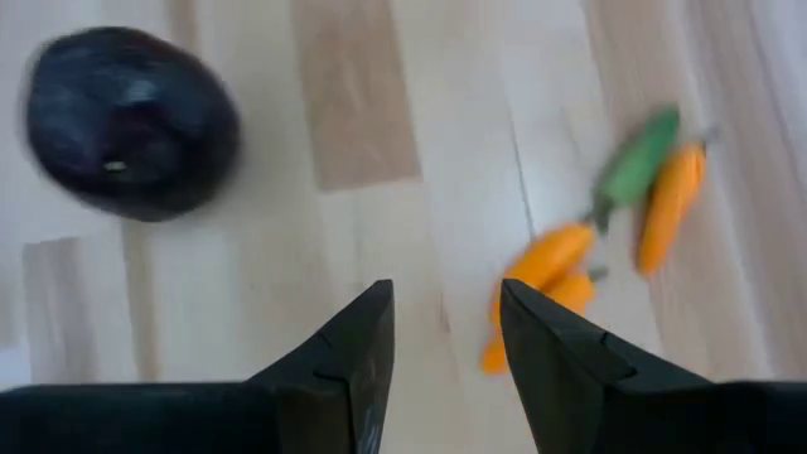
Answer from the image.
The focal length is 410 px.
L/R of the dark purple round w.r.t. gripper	left
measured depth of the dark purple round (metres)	0.129
